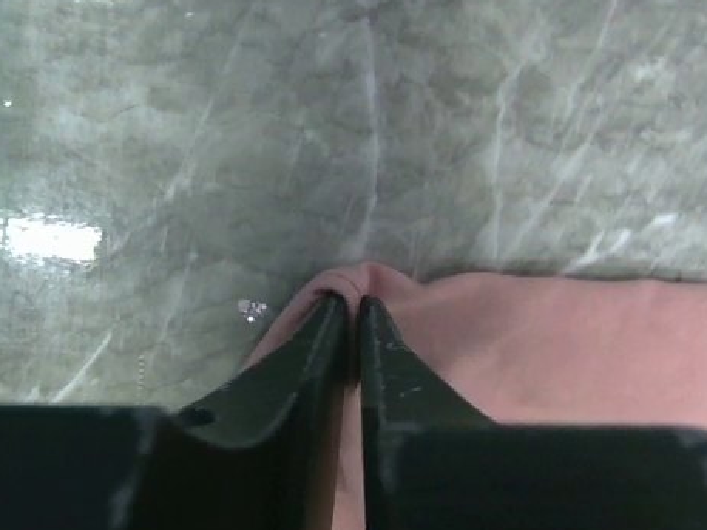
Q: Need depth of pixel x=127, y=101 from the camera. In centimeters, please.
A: About 12.7 cm.
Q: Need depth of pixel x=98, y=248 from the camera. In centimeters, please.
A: About 13.8 cm.
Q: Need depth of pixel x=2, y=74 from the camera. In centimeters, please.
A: About 12.1 cm.
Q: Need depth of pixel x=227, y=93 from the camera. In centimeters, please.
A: About 13.1 cm.
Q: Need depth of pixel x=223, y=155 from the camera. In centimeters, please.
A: About 13.6 cm.
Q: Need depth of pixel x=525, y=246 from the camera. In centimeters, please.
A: About 16.4 cm.
